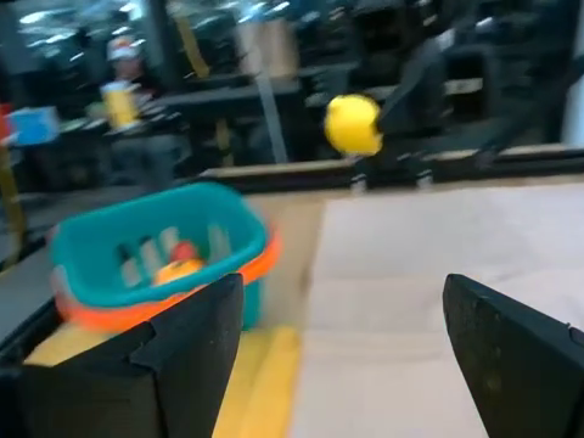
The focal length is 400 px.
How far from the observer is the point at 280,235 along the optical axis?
21.24 inches

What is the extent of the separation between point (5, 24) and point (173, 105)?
9.311 feet

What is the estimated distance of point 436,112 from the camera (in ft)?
1.085

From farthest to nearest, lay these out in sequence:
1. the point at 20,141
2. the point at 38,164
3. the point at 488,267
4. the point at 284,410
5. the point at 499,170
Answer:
the point at 38,164 > the point at 20,141 > the point at 499,170 > the point at 488,267 > the point at 284,410

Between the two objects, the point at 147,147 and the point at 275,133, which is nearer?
the point at 275,133

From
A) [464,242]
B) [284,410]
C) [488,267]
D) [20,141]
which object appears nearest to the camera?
[284,410]

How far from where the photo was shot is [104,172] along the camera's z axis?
133.63 inches

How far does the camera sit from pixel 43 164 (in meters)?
3.445

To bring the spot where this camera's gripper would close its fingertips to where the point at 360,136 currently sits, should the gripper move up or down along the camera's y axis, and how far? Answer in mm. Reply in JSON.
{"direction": "up", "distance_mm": 85}

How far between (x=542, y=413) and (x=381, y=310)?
302 millimetres

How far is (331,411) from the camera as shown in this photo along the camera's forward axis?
0.875 ft

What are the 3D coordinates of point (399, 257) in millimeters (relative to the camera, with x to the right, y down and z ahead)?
(123, 44, 442)

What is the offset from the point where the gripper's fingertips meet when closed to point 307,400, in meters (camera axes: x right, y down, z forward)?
(-0.004, 0.109, 0.170)

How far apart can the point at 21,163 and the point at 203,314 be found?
408.6cm

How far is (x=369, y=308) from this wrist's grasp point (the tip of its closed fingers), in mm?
271

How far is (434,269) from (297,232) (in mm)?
197

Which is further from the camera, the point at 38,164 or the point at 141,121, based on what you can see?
the point at 38,164

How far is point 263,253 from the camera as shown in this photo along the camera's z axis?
0.314 metres

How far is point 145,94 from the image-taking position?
2.181m

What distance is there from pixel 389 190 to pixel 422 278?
264 mm

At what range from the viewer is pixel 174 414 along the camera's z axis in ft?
0.219

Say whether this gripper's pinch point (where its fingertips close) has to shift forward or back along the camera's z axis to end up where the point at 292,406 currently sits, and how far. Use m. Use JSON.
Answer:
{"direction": "forward", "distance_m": 0.167}

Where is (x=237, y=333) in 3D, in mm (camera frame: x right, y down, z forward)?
(-14, 29, 100)

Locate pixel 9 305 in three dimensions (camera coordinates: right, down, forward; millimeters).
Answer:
(-1450, 447, 2069)

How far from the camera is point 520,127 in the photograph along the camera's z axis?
1.951 ft

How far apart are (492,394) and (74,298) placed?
0.272 metres

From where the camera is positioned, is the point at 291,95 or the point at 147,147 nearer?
the point at 291,95
